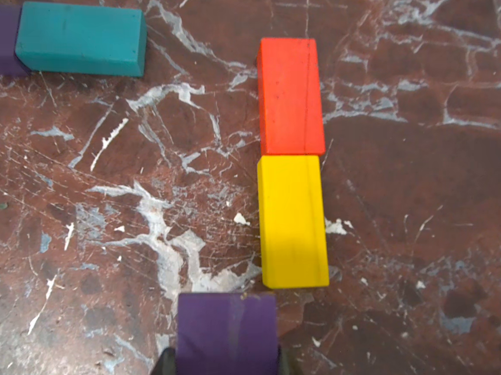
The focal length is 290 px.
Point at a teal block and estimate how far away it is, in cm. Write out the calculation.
Location: (70, 37)
Edge pixels: (17, 35), (145, 43)
Size in pixels = sqrt((145 - 17)**2 + (43 - 35)**2) = 128 px
True size ~ 6.3 cm
Distance = focal length * true size / size in pixels = 290 * 6.3 / 128 = 14.3 cm
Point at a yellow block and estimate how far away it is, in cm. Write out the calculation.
Location: (293, 236)
Edge pixels: (260, 223), (324, 219)
Size in pixels = sqrt((324 - 260)**2 + (223 - 219)**2) = 64 px
True size ~ 3.1 cm
Distance = focal length * true size / size in pixels = 290 * 3.1 / 64 = 14.0 cm
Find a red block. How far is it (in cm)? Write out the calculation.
Location: (287, 57)
Edge pixels: (287, 38), (293, 154)
Size in pixels = sqrt((293 - 287)**2 + (154 - 38)**2) = 116 px
True size ~ 5.9 cm
Distance = focal length * true size / size in pixels = 290 * 5.9 / 116 = 14.8 cm
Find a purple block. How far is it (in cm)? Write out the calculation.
Location: (227, 324)
Edge pixels: (176, 350), (277, 350)
Size in pixels = 277 - 176 = 101 px
True size ~ 3.0 cm
Distance = focal length * true size / size in pixels = 290 * 3.0 / 101 = 8.6 cm
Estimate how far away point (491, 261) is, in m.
0.157
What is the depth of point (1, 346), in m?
0.137
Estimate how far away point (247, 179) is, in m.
0.156
